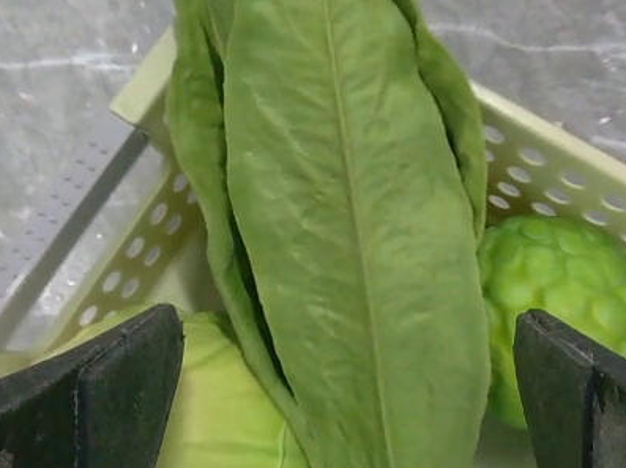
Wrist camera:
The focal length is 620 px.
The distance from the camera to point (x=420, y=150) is 6.7 in.
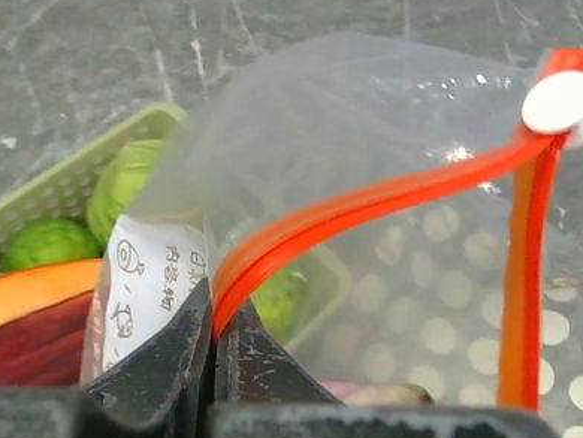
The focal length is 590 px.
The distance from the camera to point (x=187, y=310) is 5.0 in.
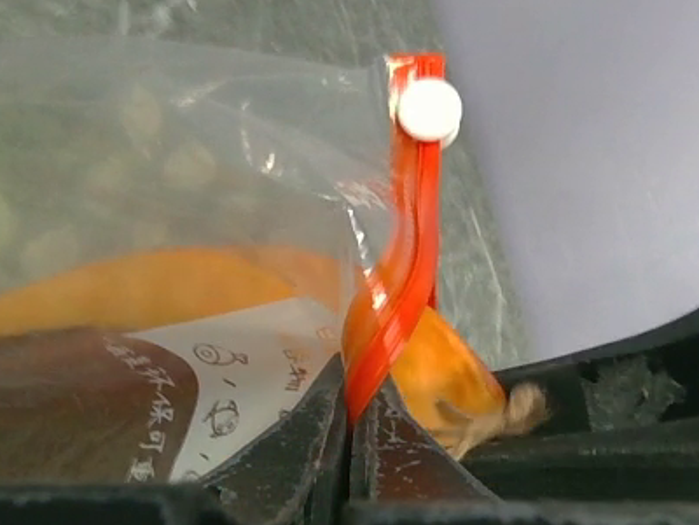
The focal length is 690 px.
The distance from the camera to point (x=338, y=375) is 5.4 in.
